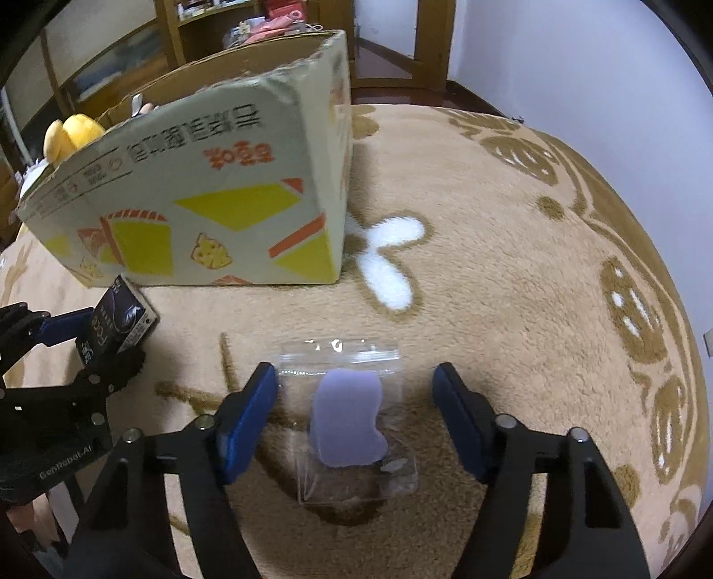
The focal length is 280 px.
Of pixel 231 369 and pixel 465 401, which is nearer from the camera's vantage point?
pixel 465 401

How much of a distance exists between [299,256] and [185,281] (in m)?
0.083

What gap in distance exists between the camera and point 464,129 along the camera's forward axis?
0.776 feet

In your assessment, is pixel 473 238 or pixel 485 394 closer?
pixel 485 394

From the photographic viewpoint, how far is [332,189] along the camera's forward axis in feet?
0.345

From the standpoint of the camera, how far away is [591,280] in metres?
0.135

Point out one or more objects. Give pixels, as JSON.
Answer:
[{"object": "clear bag", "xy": [352, 419]}]

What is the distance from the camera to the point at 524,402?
0.108 meters

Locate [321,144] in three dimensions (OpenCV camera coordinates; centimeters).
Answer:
(-1.1, -5.1, 8.3)

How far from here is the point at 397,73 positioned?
1401 mm

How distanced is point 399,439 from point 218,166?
5.00 inches

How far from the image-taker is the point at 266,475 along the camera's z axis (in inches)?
3.81

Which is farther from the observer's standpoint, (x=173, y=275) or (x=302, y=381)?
(x=173, y=275)

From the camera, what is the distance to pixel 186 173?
80mm

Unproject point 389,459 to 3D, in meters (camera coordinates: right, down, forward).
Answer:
(0.014, 0.068, 0.099)

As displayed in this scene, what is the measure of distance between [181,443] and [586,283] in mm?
223

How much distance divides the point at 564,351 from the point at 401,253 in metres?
0.111

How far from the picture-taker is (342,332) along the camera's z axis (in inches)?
5.22
